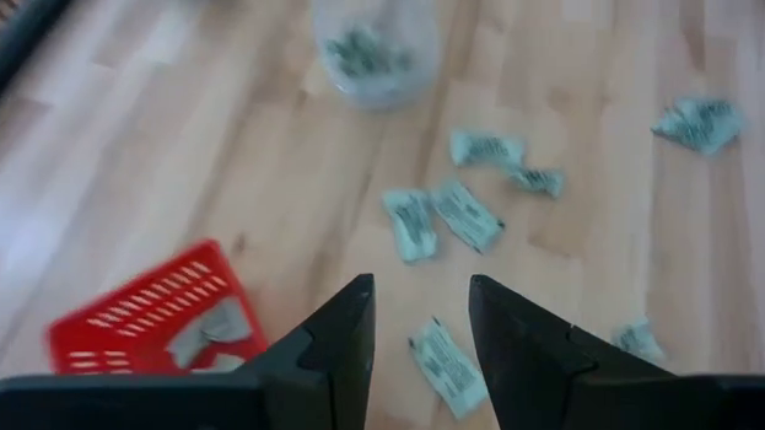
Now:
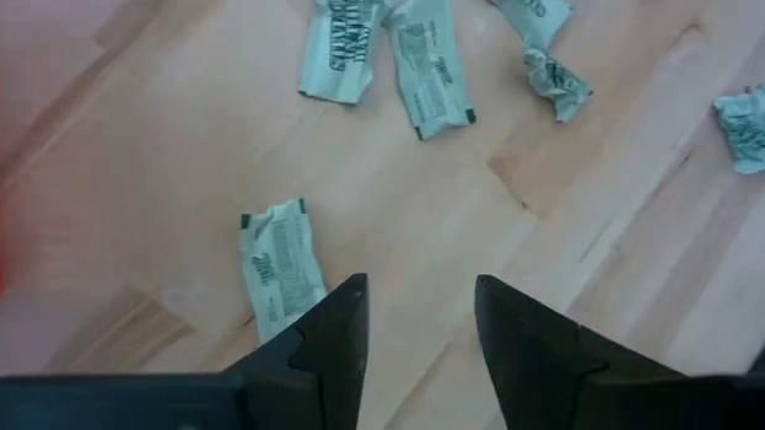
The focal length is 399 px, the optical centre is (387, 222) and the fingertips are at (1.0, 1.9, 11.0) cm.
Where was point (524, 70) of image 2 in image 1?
[515, 185]
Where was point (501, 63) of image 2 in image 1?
[501, 188]
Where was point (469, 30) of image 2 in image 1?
[473, 183]
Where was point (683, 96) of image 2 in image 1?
[628, 137]
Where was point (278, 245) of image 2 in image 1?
[434, 349]
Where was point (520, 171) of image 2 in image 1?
[549, 237]
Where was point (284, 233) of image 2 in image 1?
[435, 341]
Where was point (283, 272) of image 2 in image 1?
[445, 364]
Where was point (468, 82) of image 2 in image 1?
[488, 209]
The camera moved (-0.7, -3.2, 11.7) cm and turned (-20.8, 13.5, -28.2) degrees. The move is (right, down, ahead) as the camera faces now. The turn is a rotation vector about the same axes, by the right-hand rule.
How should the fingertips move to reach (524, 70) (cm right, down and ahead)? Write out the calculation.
In image 1: (515, 185)
Lens distortion: small
With the camera's turn undone = (515, 185) rotated by (20.8, -13.5, 28.2) degrees = (463, 85)
Parallax in x = 463 − 524 = -61 px
Pixels from centre = 463 − 387 = 76 px
Depth = (focal length × move right − pixels from centre × move ahead) ÷ parallax = (399 × (-0.7) − 76 × 11.7) ÷ (-61) = (-279.3 − 889.2) ÷ (-61) = -1168.5 ÷ (-61) = 19.2 cm
Right of the camera = (x − centre x) × depth ÷ focal length = (524 − 387) × 19.2 ÷ 399 = 6.6 cm
Down from the camera = (y − centre y) × depth ÷ focal length = (70 − 222) × 19.2 ÷ 399 = -7.3 cm
Offset = (right, down, depth) − fingertips = (6.6, -7.3, 19.2) − (1.0, 1.9, 11.0) = (5.6, -9.2, 8.2) cm
Would closing now pinch that exact spot? no
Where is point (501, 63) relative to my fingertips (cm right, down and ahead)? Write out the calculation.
In image 1: (501, 188)
Lens distortion: small
With the camera's turn undone = (501, 188) rotated by (20.8, -13.5, 28.2) degrees = (450, 81)
Parallax in x = 450 − 501 = -51 px
Pixels from centre = 450 − 387 = 63 px
Depth = (focal length × move right − pixels from centre × move ahead) ÷ parallax = (399 × (-0.7) − 63 × 11.7) ÷ (-51) = (-279.3 − 737.1) ÷ (-51) = -1016.4 ÷ (-51) = 19.9 cm
Right of the camera = (x − centre x) × depth ÷ focal length = (501 − 387) × 19.9 ÷ 399 = 5.7 cm
Down from the camera = (y − centre y) × depth ÷ focal length = (63 − 222) × 19.9 ÷ 399 = -7.9 cm
Offset = (right, down, depth) − fingertips = (5.7, -7.9, 19.9) − (1.0, 1.9, 11.0) = (4.7, -9.8, 8.9) cm
Would closing now pinch that exact spot? no
